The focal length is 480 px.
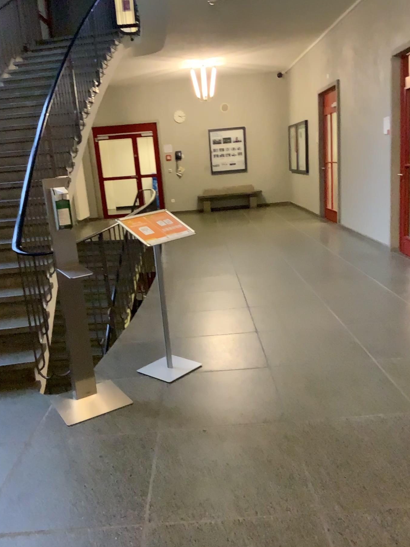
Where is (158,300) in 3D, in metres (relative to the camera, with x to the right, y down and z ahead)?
(-0.47, 0.27, 4.85)

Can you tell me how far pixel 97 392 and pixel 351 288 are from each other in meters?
2.83

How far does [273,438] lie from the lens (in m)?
2.42

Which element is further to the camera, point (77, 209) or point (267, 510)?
point (77, 209)

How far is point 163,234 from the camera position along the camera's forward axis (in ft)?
9.85

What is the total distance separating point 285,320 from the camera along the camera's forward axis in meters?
4.11

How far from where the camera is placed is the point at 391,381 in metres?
2.89

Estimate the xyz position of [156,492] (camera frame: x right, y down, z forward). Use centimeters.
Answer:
(-21, 94, 209)

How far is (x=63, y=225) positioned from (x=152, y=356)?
1.25 metres

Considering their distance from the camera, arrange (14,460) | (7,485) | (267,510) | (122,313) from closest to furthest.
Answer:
(267,510) < (7,485) < (14,460) < (122,313)

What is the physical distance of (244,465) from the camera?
7.29 feet

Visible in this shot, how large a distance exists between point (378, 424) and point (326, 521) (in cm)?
75

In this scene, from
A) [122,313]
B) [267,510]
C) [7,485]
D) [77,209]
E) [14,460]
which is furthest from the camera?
[122,313]

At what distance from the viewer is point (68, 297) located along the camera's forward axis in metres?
2.79

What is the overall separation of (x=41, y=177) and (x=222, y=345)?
195cm

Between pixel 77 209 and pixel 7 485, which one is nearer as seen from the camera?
pixel 7 485

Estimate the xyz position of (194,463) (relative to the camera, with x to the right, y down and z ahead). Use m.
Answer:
(-0.05, 0.88, 2.26)

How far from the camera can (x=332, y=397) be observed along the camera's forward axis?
277 centimetres

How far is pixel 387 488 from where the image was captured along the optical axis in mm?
2013

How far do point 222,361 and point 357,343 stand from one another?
998mm

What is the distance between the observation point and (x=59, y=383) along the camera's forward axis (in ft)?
10.4

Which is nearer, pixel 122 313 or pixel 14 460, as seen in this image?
pixel 14 460

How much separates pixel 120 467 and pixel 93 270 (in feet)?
6.37
